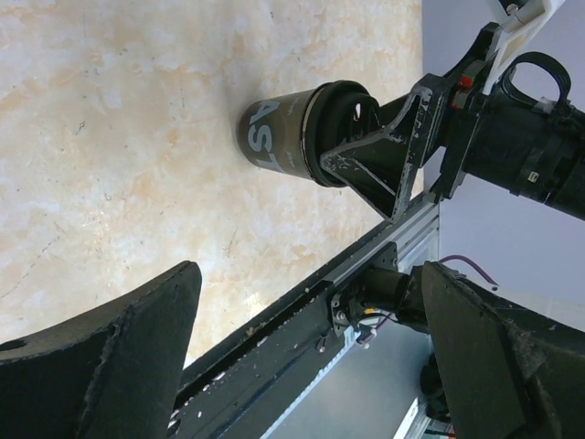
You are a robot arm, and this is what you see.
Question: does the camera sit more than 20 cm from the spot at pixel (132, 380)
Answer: no

